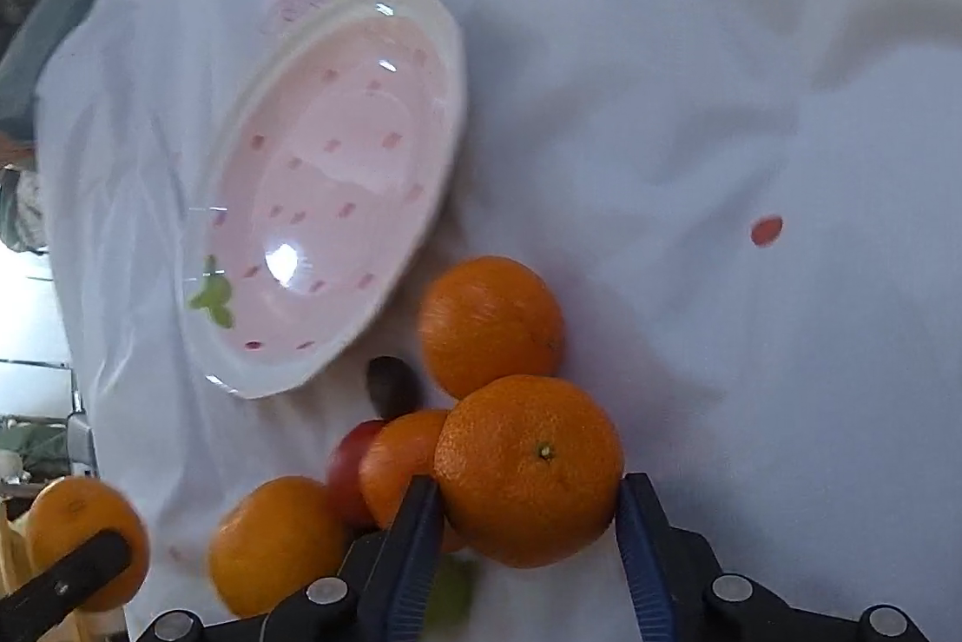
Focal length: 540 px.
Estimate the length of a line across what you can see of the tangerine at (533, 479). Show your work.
Actual size ≈ 4.6 cm
Edge pixels: (495, 379), (564, 558)
Size in the image = √((564 − 495)² + (558 − 379)²) = 192 px
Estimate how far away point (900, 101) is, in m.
0.111
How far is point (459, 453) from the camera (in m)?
0.122
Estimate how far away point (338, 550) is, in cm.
17.5
